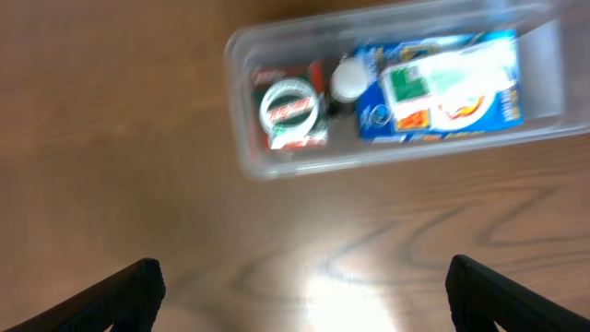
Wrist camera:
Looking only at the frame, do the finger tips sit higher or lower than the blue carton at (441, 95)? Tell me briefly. The finger tips are lower in the frame.
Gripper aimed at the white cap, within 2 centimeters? no
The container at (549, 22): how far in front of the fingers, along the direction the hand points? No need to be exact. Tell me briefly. 31 centimeters in the pointing direction.
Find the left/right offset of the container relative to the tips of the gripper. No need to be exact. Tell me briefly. Estimate: 29 centimeters right.
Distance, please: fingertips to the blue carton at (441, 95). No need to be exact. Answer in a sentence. The blue carton is 27 centimeters away.
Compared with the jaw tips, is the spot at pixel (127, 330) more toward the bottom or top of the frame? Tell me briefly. The spot at pixel (127, 330) is closer to the bottom edge than the jaw tips.
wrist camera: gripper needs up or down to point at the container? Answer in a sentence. Go up.
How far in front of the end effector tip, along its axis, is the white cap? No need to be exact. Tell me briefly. The white cap: 18 centimeters.
